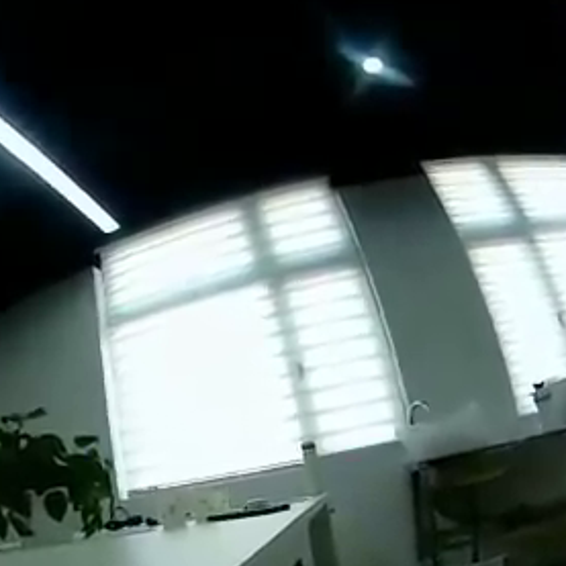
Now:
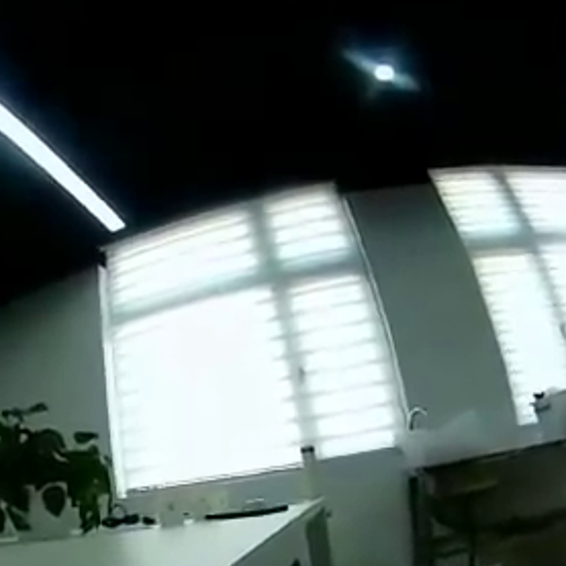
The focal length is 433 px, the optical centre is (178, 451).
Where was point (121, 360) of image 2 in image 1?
[119, 362]
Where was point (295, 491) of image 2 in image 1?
[297, 488]
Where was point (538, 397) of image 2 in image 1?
[537, 387]
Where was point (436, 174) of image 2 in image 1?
[428, 166]
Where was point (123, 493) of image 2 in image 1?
[125, 495]
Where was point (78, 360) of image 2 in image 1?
[77, 363]
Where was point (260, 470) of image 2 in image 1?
[261, 468]
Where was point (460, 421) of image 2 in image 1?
[461, 414]
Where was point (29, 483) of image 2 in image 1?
[30, 488]
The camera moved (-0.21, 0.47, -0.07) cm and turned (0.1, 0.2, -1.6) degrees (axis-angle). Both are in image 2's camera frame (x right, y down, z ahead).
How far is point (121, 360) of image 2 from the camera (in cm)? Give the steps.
In image 1: (119, 362)
Lens distortion: small
Corrected for the turn = (119, 362) rotated by (-0.1, -0.2, 1.6) degrees = (120, 361)
Parallax in x = 120 - 121 = -1 px, too small to triangulate
Depth ≈ 286.1 cm
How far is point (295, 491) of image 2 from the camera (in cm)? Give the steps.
In image 1: (297, 488)
Lens distortion: small
Corrected for the turn = (297, 488) rotated by (-0.1, -0.2, 1.6) degrees = (294, 492)
Parallax in x = 294 - 295 = -1 px, too small to triangulate
Depth ≈ 223.7 cm
